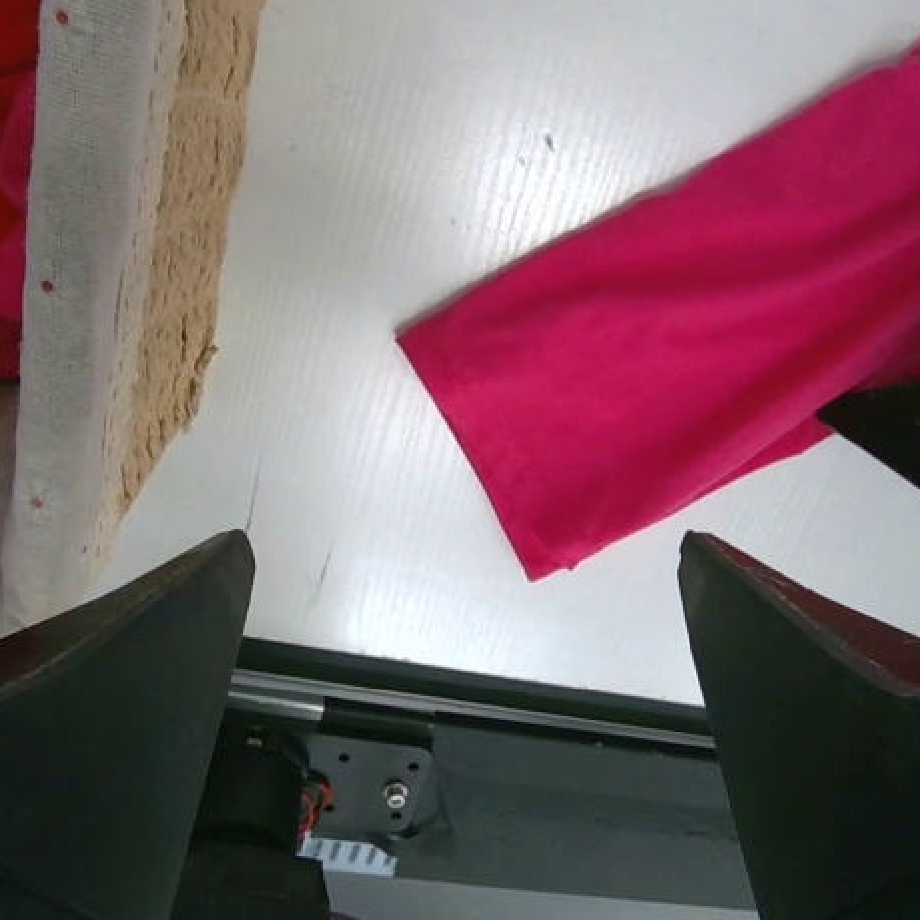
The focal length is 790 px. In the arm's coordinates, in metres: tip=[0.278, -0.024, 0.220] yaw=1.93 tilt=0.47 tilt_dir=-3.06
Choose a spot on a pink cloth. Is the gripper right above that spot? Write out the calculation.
Pink cloth: at (891, 236)
Going straight down, the gripper lands at: (403, 293)
Error right in the image ≈ 0.202 m
Error up in the image ≈ 0.024 m
Image right, in the arm's axes = (cos(yaw), sin(yaw)) = (cos(1.93), sin(1.93)) = (-0.352, 0.936)
Image up, in the arm's axes = (-sin(yaw), cos(yaw)) = (-0.936, -0.352)
Move = error right * image right + error up * image up = 0.202 * (-0.352, 0.936) + 0.024 * (-0.936, -0.352) = (-0.094, 0.181) m
New position = tip + move = (0.278, -0.024) + (-0.094, 0.181) = (0.184, 0.157) m
Distance to move = sqrt((-0.094)^2 + 0.181^2) = 0.204 m
Lined up (within 0.02 m)? 0.204 >= 0.02, so no
